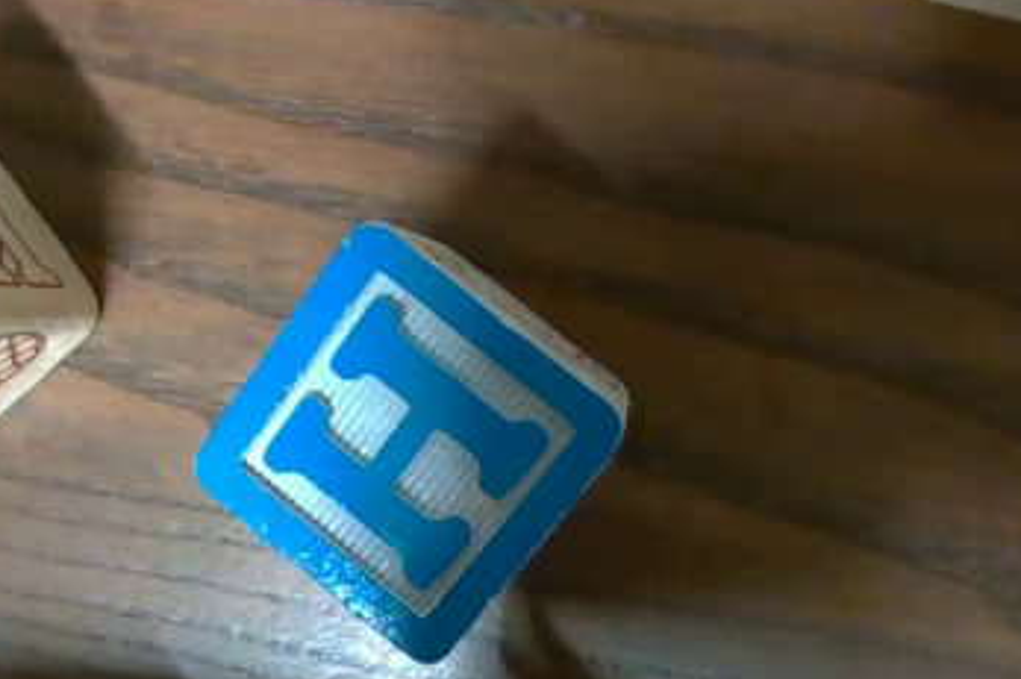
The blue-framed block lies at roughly 8.4 centimeters from the camera.
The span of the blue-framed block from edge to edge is 3.0 centimeters.
